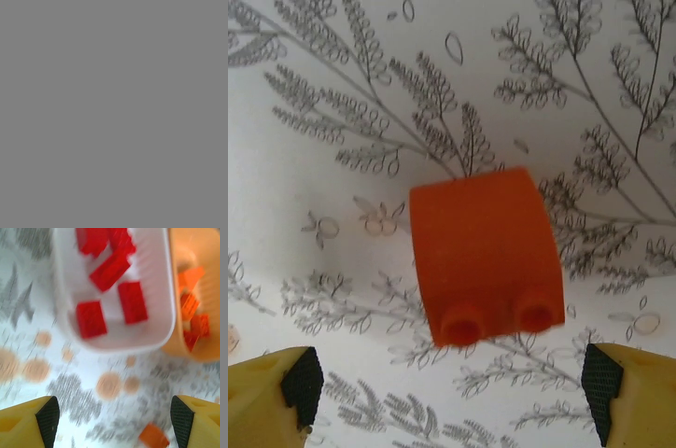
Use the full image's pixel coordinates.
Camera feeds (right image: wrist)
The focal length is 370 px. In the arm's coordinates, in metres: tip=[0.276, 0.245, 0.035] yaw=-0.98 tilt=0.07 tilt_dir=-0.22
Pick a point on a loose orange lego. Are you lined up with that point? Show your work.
Loose orange lego: pixel (487, 256)
Spot straight below the gripper: (447, 306)
Error right in the picture ≈ 0.008 m
Error up in the picture ≈ 0.031 m
Picture right, in the arm's axes = (cos(yaw), sin(yaw)) = (cos(-0.98), sin(-0.98)) = (0.557, -0.830)
Picture up, in the arm's axes = (-sin(yaw), cos(yaw)) = (0.830, 0.557)
Move = error right * picture right + error up * picture up = 0.008 * (0.557, -0.830) + 0.031 * (0.830, 0.557) = (0.030, 0.011) m
Goal = tip + move = (0.276, 0.245) + (0.030, 0.011) = (0.306, 0.256) m
Distance to move = sqrt(0.030^2 + 0.011^2) = 0.032 m
Lined up (within 0.02 m)? 0.032 >= 0.02, so no
